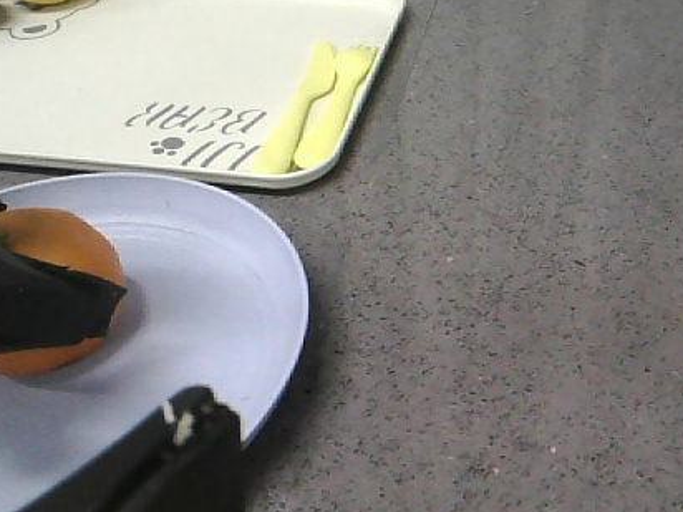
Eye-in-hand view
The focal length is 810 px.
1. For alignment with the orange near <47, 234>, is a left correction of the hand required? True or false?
true
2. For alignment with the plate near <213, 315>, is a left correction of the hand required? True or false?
true
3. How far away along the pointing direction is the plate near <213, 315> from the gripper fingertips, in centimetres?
25 cm
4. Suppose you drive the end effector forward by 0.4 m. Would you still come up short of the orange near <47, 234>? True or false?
false
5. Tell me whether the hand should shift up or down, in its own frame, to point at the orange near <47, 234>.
down
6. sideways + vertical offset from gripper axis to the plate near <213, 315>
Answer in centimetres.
left by 12 cm; down by 11 cm
